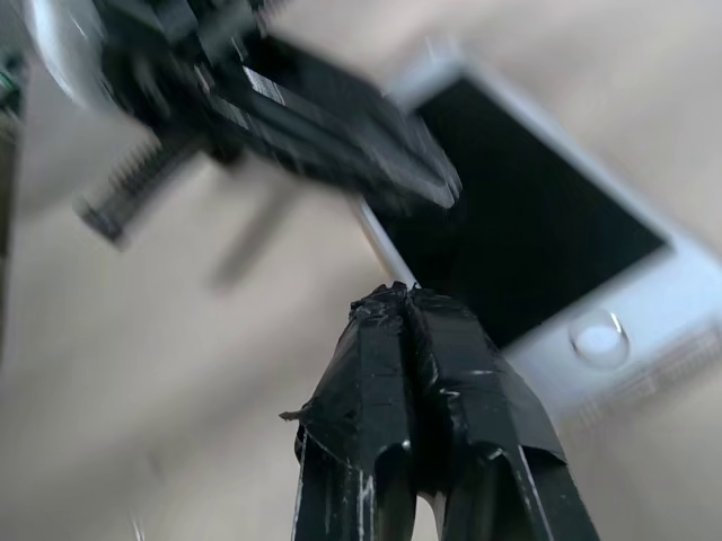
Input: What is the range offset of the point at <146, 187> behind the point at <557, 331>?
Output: 2.9 cm
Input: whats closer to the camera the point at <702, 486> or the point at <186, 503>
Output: The point at <702, 486>
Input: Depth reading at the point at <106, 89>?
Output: 12.6 cm
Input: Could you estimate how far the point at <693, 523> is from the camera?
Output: 8.3 cm
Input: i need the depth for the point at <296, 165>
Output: 11.1 cm
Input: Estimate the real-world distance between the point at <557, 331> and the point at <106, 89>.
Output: 13.8 cm
